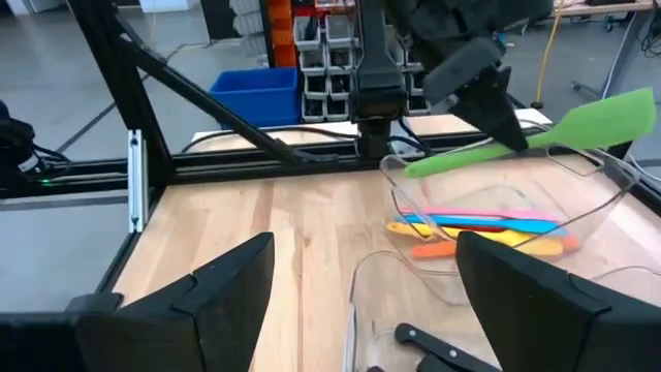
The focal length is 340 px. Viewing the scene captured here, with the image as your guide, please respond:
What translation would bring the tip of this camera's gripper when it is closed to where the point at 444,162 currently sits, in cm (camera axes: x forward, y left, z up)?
(21.9, -10.1, 4.3)

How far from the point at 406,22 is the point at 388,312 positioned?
291 mm

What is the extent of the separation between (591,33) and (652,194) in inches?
193.02

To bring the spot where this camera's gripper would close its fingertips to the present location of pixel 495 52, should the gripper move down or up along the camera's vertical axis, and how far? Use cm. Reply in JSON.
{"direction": "up", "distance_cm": 12.2}

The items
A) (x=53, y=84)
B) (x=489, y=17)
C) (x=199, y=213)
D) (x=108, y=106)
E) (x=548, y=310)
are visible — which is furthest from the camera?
(x=53, y=84)

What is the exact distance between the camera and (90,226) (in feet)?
5.530

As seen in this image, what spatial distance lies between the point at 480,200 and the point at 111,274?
0.518 meters

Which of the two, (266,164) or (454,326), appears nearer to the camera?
(454,326)

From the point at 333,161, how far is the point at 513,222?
0.285 metres

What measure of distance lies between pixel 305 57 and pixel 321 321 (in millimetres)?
1925

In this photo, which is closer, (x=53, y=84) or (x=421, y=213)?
(x=421, y=213)

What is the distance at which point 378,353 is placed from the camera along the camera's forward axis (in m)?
0.330

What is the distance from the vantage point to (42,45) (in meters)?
4.131

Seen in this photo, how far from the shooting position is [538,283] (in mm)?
69

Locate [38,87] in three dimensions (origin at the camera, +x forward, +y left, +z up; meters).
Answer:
(3.264, 2.911, 0.993)

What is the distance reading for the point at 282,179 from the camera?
56.3 cm

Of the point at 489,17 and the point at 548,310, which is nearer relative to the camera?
the point at 548,310

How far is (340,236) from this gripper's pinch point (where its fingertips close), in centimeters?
35.0

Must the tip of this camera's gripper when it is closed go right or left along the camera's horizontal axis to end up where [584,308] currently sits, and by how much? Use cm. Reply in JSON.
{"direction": "right", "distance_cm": 3.5}

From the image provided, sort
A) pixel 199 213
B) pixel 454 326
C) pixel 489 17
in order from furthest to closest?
pixel 199 213 > pixel 454 326 > pixel 489 17

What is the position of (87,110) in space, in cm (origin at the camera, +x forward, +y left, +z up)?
(281.2, 209.1, 66.1)

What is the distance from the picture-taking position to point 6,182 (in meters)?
0.534

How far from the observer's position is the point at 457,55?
252 millimetres

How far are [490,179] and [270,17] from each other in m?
2.147

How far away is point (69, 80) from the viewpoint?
337.7 cm

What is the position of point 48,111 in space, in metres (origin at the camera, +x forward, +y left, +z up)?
(2.817, 2.433, 0.654)

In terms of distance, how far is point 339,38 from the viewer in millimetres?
1920
